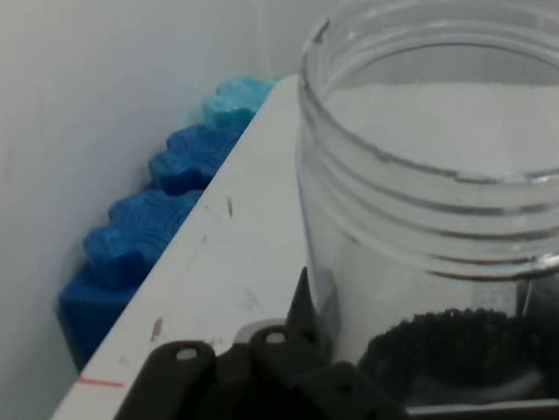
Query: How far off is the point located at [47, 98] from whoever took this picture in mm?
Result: About 660 millimetres.
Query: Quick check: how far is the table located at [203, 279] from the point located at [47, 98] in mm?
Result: About 244 millimetres.
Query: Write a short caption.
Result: Clear open jar near a white surface with blue objects behind
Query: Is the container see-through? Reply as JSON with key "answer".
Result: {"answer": "yes"}
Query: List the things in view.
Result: clear jar, blue objects, white surface, black gripper, wall
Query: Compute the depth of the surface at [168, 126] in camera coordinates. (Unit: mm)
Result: About 864 millimetres.
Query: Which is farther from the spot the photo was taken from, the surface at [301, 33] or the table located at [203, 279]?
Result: The surface at [301, 33].
